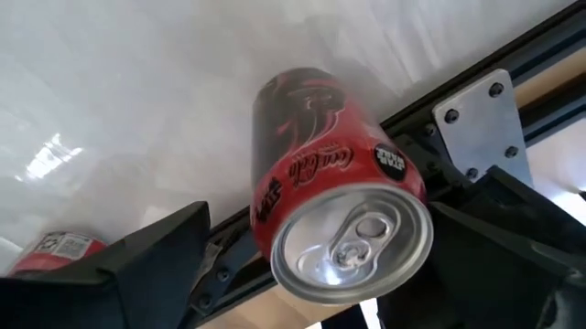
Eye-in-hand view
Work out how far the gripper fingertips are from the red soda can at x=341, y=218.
approx 1.0 cm
